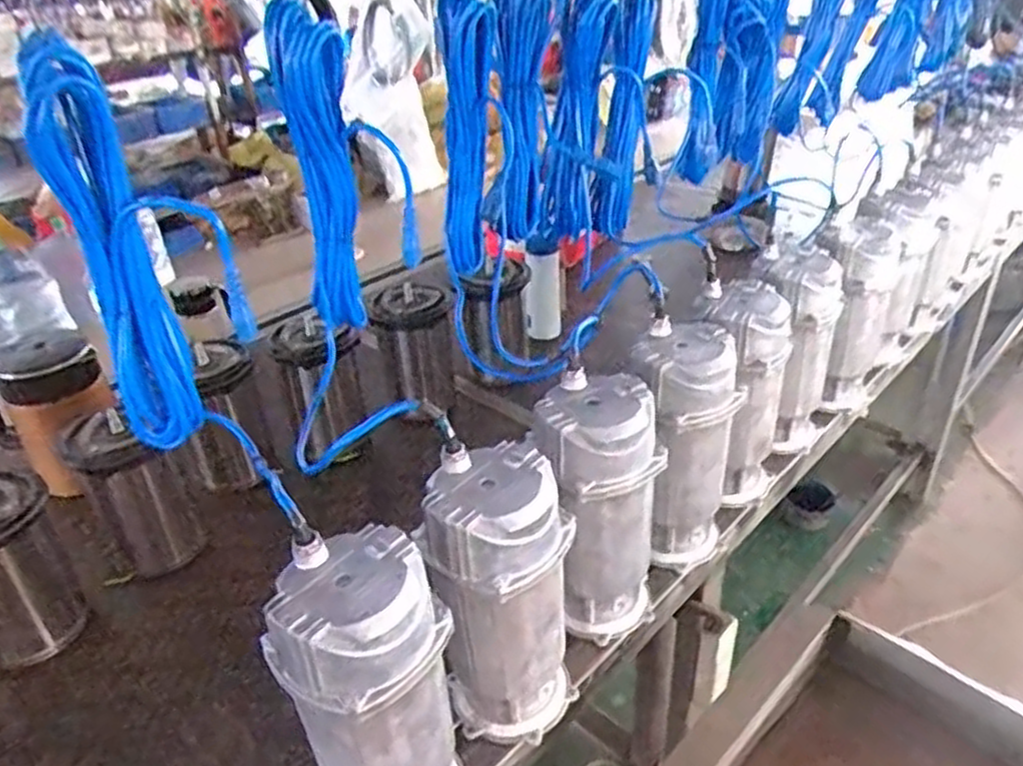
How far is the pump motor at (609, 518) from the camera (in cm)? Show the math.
Edges: (581, 366), (627, 633)
Real size ≈ 30.5 cm
Size in pixels = √((627 - 581)² + (633 - 366)²) = 271 px
Focal length ≈ 740 px
Distance = focal length × real size / size in pixels = 740 × 30.5 / 271 = 83.3 cm
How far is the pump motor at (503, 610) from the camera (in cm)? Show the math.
Edges: (472, 449), (540, 739)
Real size ≈ 29.3 cm
Size in pixels = √((540 - 472)² + (739 - 449)²) = 298 px
Distance = focal length × real size / size in pixels = 740 × 29.3 / 298 = 72.8 cm
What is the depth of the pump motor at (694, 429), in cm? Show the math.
Edges: (660, 320), (688, 568)
Real size ≈ 31.0 cm
Size in pixels = √((688 - 660)² + (568 - 320)²) = 250 px
Distance = focal length × real size / size in pixels = 740 × 31.0 / 250 = 91.8 cm
